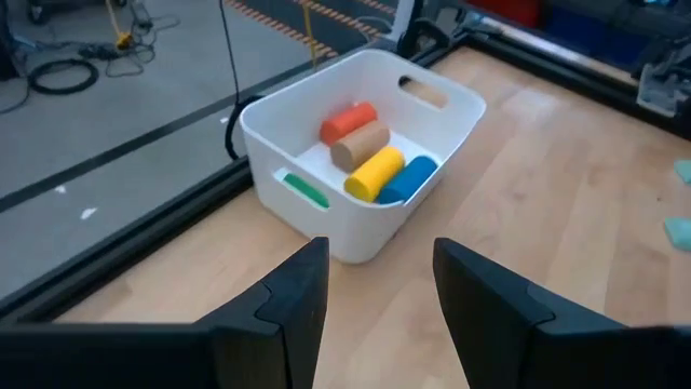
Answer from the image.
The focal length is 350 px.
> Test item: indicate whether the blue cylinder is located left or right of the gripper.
Right.
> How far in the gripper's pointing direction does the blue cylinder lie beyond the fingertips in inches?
Approx. 7.7 in.
